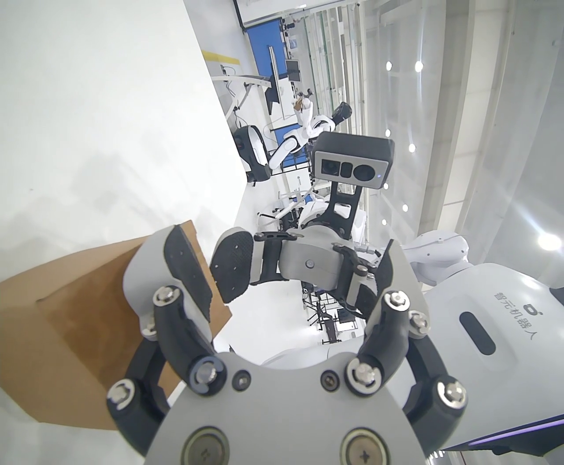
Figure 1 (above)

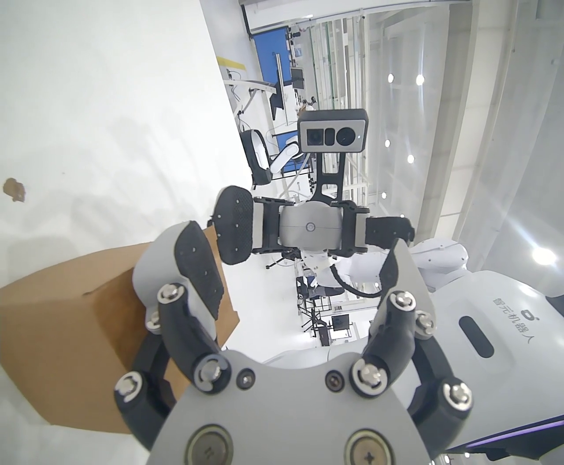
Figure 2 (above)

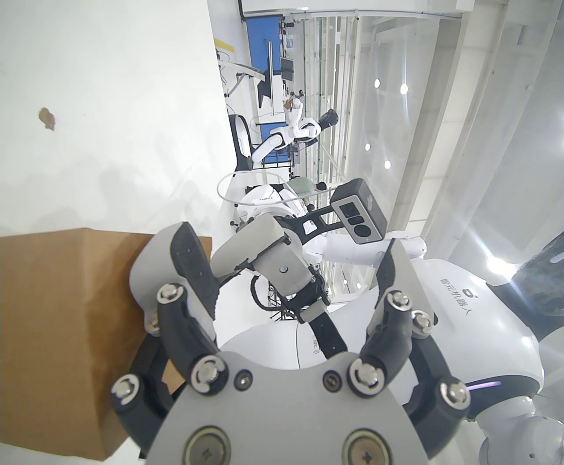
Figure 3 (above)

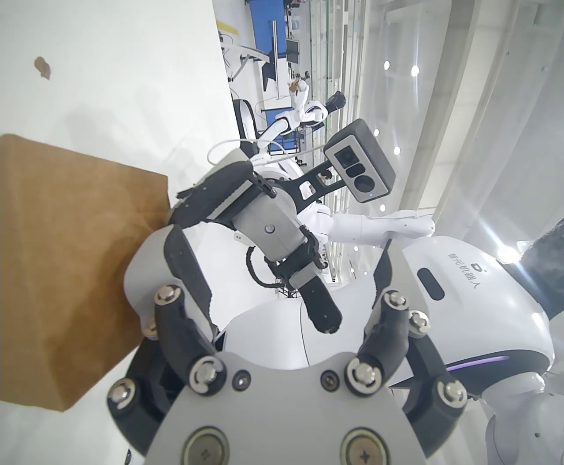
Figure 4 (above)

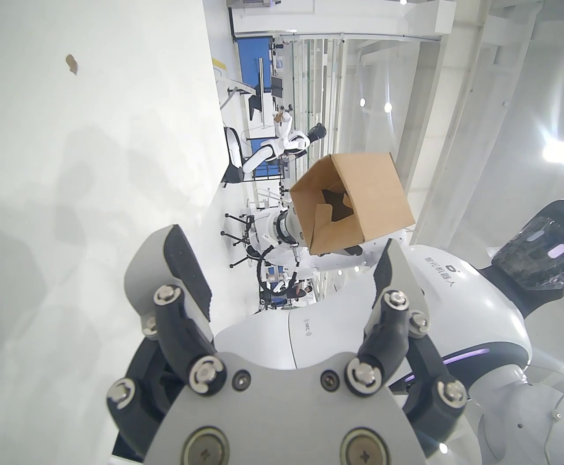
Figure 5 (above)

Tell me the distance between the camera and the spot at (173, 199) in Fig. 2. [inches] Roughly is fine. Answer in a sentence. The camera is separated from the spot at (173, 199) in Fig. 2 by 10 inches.
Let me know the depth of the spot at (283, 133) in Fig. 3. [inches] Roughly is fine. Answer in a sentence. Looking through the camera, the spot at (283, 133) in Fig. 3 is about 102 inches away.
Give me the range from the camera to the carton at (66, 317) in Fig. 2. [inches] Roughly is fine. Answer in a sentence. The carton at (66, 317) in Fig. 2 lies at roughly 3 inches from the camera.
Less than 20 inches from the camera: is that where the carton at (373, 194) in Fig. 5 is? yes
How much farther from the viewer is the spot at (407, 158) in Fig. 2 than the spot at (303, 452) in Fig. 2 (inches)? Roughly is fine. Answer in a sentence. With the spot at (303, 452) in Fig. 2 set to zero depth, the spot at (407, 158) in Fig. 2 sits at 222 inches.
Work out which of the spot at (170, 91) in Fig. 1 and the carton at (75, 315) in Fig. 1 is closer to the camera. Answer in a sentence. Of the spot at (170, 91) in Fig. 1 and the carton at (75, 315) in Fig. 1, the lower depth value goes to the carton at (75, 315) in Fig. 1.
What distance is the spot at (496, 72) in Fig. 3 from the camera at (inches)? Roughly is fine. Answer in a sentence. The depth of the spot at (496, 72) in Fig. 3 is 125 inches.
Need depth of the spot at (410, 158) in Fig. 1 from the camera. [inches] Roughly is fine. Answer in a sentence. The estimated depth of the spot at (410, 158) in Fig. 1 from the camera is 220 inches.
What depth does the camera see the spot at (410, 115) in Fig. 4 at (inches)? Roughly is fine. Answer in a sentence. The estimated depth of the spot at (410, 115) in Fig. 4 from the camera is 197 inches.
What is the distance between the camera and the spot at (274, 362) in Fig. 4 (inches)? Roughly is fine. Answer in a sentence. In camera coordinates, the spot at (274, 362) in Fig. 4 has a depth of 16 inches.
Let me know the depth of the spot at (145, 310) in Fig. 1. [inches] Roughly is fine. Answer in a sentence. The spot at (145, 310) in Fig. 1 is at a depth of 3 inches.
